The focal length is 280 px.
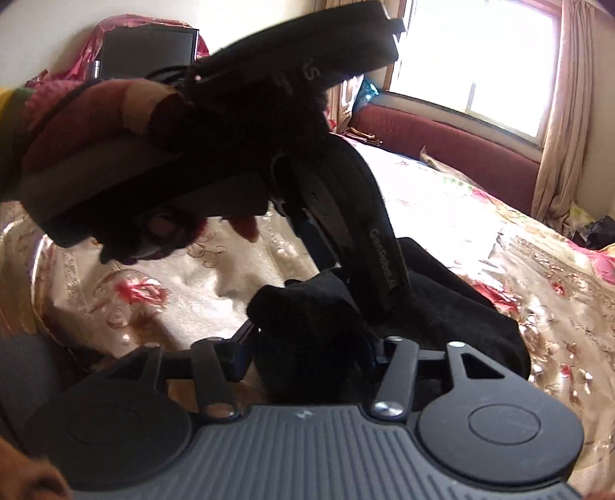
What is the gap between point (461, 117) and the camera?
70.08 inches

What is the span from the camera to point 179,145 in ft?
0.268

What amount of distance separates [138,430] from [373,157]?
112.4cm

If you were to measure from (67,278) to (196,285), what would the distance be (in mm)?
135

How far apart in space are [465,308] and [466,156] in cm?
200.3

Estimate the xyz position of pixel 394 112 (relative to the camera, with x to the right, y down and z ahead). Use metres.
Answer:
(0.709, -1.146, 1.958)

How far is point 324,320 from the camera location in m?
0.126

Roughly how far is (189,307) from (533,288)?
54.9cm

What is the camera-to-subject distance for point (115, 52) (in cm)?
91.3

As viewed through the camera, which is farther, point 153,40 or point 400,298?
point 153,40

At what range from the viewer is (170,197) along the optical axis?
0.091 meters

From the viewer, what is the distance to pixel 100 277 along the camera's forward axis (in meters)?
0.214

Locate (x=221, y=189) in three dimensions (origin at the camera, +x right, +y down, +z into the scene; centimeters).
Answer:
(-3.1, -2.6, 10.2)

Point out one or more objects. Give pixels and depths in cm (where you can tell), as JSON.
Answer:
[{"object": "TV", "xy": [146, 50], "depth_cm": 104.9}, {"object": "maroon bench", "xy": [454, 154], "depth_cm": 177.8}, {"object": "pants", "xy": [454, 319]}]

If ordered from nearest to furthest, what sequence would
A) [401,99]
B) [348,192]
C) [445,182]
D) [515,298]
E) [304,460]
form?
1. [304,460]
2. [348,192]
3. [515,298]
4. [445,182]
5. [401,99]

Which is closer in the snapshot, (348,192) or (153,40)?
(348,192)

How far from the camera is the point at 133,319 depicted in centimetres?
18.6

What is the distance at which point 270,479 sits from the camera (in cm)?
3.8
